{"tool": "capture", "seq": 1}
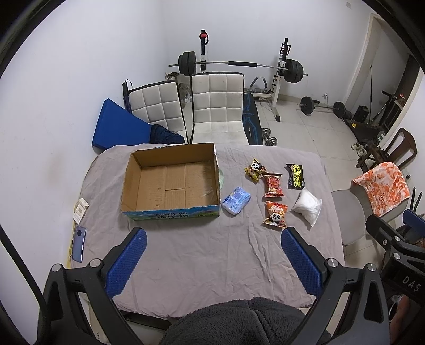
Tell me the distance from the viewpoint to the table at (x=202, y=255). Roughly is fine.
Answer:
49 cm
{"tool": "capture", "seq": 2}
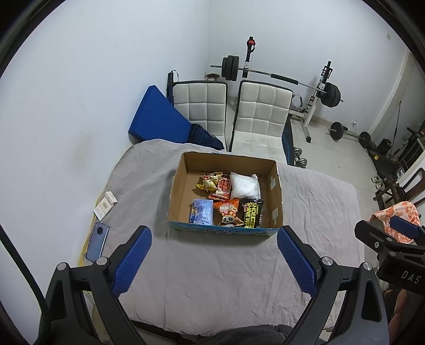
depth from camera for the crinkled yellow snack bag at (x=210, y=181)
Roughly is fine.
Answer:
56 cm
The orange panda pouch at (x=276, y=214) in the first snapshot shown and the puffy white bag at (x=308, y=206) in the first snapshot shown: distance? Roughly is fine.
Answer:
14 cm
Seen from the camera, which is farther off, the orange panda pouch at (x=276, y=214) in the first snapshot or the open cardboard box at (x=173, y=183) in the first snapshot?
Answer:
The open cardboard box
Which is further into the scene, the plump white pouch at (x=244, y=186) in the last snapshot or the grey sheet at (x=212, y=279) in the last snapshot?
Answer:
The plump white pouch
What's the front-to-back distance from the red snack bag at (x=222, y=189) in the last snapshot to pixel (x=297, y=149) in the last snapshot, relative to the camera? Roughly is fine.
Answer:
105 cm
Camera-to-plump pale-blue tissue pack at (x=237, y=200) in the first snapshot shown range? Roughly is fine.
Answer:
56 cm
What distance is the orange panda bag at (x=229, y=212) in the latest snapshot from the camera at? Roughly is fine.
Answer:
51 cm
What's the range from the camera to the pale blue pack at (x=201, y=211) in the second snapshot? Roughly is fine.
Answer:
51 cm
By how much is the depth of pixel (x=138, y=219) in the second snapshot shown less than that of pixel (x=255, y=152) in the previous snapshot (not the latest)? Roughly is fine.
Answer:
19 cm
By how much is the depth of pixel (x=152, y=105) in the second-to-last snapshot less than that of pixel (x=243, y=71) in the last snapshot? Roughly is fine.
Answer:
55 cm
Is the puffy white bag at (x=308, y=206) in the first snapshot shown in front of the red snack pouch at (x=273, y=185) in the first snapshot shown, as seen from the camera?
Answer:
Yes
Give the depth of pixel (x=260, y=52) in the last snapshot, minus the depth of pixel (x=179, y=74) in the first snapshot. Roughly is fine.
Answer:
-25 cm
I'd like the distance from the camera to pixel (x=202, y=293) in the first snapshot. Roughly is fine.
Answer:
42 cm
